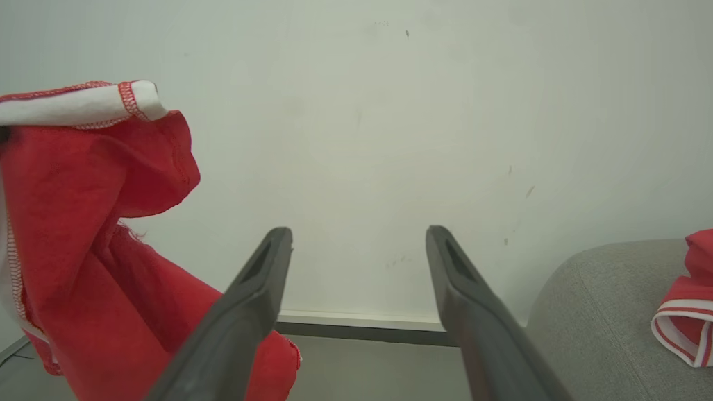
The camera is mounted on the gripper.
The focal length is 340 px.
The estimated depth of the spot at pixel (537, 264) from the camera is 0.564 m.
The distance from the spot at pixel (524, 71) to the spot at pixel (409, 207) is 0.265 m.
The range from the camera to the spot at pixel (523, 66) is 0.463 m.
The spot at pixel (524, 71) appears at a camera distance of 0.465 m.
Between the spot at pixel (40, 3) and the spot at pixel (514, 12), the more distant from the lens is the spot at pixel (40, 3).
The Euclidean distance from the spot at pixel (537, 264) to the spot at pixel (514, 12) measures 0.395 m.
